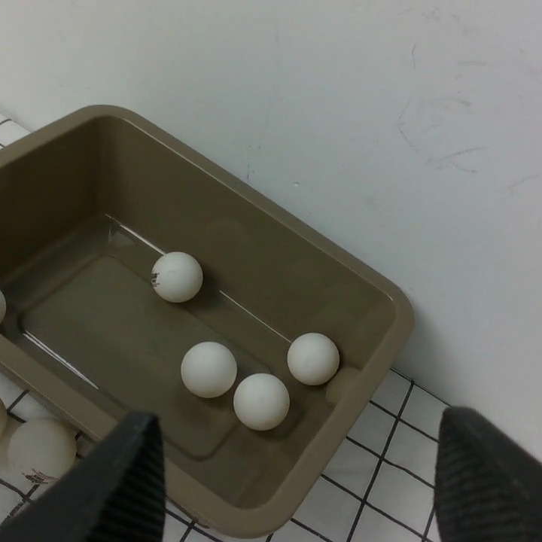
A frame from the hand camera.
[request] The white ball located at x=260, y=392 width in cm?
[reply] To fit around the white ball located at x=260, y=392, the fingers should spread 3.9 cm.
